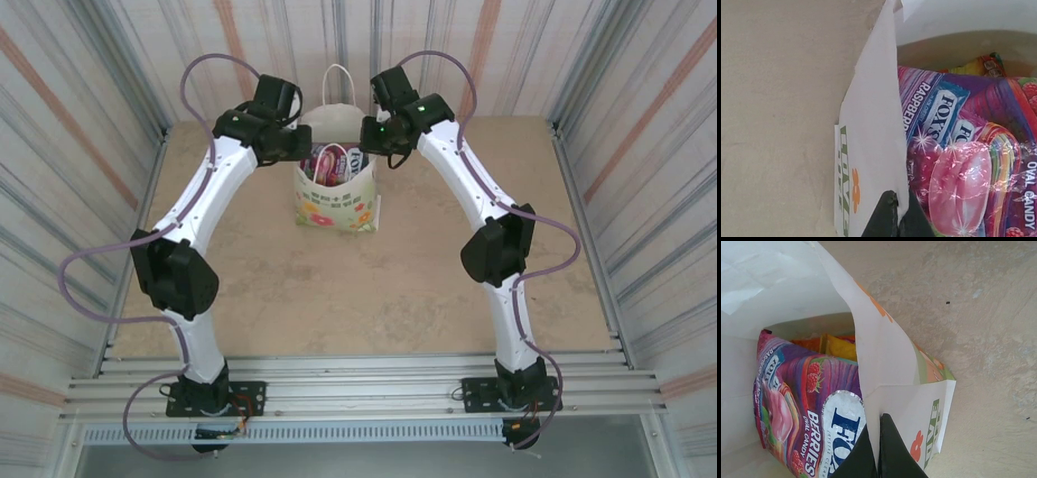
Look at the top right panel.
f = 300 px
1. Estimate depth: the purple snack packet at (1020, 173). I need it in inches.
Approximately 5.8 inches
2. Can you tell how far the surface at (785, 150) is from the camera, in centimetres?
Approximately 32.6 centimetres
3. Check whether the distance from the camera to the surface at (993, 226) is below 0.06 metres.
No
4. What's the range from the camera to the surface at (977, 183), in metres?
Approximately 0.151 metres
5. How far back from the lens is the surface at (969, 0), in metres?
Approximately 0.162 metres
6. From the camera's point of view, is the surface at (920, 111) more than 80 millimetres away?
Yes
